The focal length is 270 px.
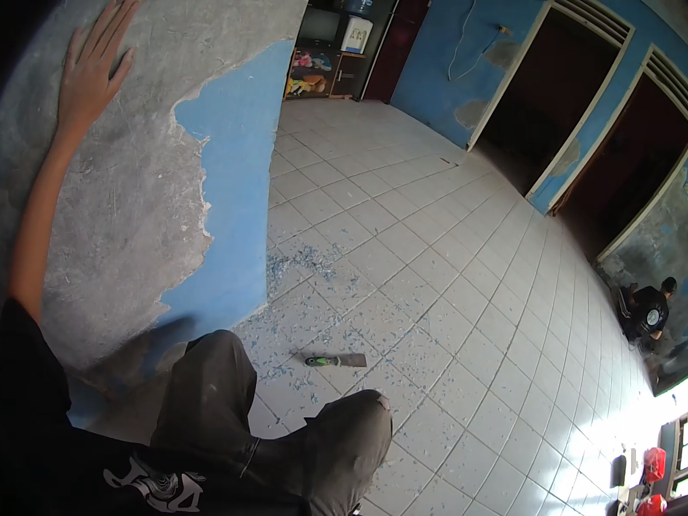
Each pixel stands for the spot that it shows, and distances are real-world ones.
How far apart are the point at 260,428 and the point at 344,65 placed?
292.2 cm

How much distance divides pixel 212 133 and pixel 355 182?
3.816 ft

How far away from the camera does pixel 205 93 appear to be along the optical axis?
0.293 m

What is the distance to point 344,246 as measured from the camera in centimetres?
115.8

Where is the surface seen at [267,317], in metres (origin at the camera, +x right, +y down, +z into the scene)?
(-0.271, 0.204, 0.887)

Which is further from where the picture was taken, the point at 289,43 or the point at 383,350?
the point at 383,350

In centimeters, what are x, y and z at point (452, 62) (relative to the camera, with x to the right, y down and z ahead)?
(105.0, -204.1, 201.5)

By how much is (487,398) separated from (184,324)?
3.533ft

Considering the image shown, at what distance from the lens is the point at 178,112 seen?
28.3 centimetres

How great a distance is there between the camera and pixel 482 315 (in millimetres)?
1080

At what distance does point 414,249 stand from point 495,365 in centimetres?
66.3

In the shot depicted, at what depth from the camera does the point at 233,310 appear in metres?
0.789

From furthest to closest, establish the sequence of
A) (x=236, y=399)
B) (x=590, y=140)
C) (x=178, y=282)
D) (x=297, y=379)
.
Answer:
(x=590, y=140), (x=297, y=379), (x=178, y=282), (x=236, y=399)

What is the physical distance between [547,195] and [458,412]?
8.064 ft

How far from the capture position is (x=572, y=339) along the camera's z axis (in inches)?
44.42

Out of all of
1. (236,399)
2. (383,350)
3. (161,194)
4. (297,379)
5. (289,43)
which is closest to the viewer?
(289,43)

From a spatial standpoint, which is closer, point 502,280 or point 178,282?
point 178,282

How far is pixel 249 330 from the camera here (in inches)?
33.15

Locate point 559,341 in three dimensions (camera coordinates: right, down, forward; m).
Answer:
(1.218, 0.487, 1.094)

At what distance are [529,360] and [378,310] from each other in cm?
79.3

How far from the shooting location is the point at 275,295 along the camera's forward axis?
3.116 feet

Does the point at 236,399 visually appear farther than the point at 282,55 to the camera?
Yes

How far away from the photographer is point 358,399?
502mm
